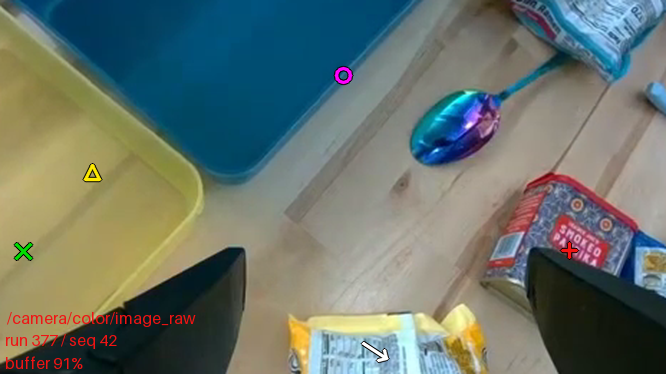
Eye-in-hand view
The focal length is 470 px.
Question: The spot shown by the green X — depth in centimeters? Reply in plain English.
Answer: It's about 26.3cm away.

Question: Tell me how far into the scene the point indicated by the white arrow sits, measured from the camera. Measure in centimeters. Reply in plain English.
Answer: Its depth is about 25.4cm.

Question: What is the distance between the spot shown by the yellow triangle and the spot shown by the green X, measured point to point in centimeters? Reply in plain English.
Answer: 5.6cm

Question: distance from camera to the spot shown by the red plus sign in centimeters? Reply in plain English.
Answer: That's 27.6cm.

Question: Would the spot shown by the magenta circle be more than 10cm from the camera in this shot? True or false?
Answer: true

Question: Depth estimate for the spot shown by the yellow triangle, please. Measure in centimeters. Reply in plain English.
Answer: Somewhere near 27.9cm.

